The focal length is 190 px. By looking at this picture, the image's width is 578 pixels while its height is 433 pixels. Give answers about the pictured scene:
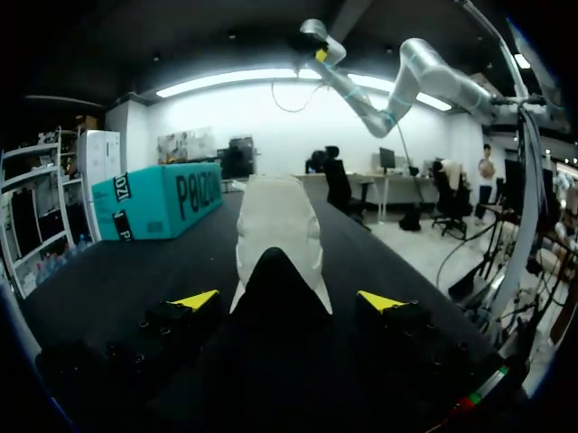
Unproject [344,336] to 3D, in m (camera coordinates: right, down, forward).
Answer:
(0.045, 0.094, 0.131)

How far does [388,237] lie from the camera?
2217 mm

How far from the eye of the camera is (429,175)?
3137 mm

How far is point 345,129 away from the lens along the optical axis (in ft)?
9.959

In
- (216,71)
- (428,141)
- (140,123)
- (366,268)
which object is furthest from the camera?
(428,141)

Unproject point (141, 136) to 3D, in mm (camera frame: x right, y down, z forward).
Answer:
(-2896, -1657, 2605)

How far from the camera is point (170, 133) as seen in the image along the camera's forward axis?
2.829 metres

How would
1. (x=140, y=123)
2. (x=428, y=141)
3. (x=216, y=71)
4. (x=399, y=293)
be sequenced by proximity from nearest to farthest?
(x=399, y=293)
(x=216, y=71)
(x=140, y=123)
(x=428, y=141)

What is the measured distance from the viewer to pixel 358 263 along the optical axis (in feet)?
0.802

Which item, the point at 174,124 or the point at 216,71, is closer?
the point at 216,71

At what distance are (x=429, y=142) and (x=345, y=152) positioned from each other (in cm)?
216.3

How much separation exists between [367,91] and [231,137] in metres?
2.706

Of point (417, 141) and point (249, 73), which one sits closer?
point (249, 73)

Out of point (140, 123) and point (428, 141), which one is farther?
point (428, 141)

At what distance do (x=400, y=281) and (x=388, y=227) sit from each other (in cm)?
272.9

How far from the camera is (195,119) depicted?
9.221ft

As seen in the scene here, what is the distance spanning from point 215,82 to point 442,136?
194.02 inches

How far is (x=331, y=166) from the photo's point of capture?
215.7 cm

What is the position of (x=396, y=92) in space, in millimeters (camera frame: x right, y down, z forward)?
(401, -483, 508)

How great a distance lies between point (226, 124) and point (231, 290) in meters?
3.380

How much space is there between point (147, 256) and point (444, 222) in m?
3.363

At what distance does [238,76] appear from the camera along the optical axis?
2.362 metres

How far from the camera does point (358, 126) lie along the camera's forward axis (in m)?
3.029
